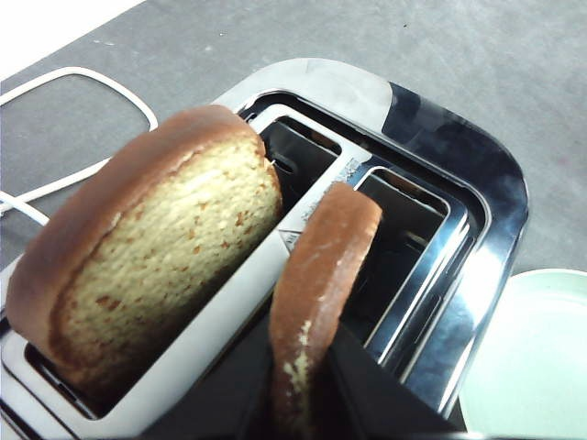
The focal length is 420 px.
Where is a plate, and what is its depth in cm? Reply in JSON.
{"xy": [525, 389], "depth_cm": 31.1}
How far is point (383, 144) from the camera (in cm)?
19.0
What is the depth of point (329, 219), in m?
0.101
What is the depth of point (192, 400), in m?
0.077
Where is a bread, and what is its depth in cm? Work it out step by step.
Position in the image: (127, 261)
Edges: (43, 354), (249, 128)
Size in the image = √((249 − 43)² + (354 − 128)²) = 306 px
Actual size ≈ 9.6 cm
Distance = focal length × actual size ÷ size in the image = 420 × 9.6 ÷ 306 = 13.2 cm
